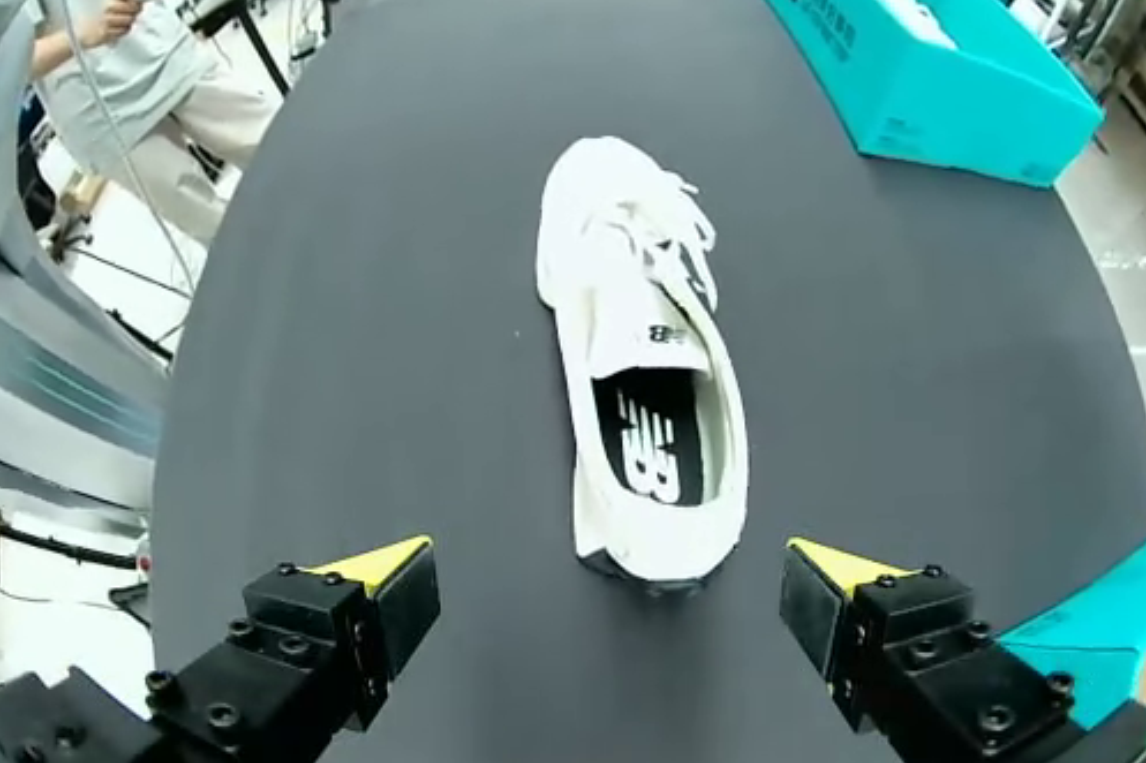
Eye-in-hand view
<question>If a cord tied at the lens exactly reached the teal shoebox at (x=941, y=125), would it be too short for the tongue? Format: JSON</question>
<answer>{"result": "no"}</answer>
<question>Placing cropped thumbnails of the teal shoebox and the tongue side by side in their original left-to-right order, which would be at the left end, the teal shoebox or the tongue? Format: JSON</question>
<answer>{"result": "the tongue"}</answer>
<question>Would a robot be mistaken if it reported that the shoe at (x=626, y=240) appears right of the teal shoebox in the camera image? Format: JSON</question>
<answer>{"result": "yes"}</answer>
<question>If someone wrongly assumed the teal shoebox and the tongue were equally far from the camera, would they underestimate or overestimate how big the tongue is compared with the teal shoebox? Format: JSON</question>
<answer>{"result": "overestimate"}</answer>
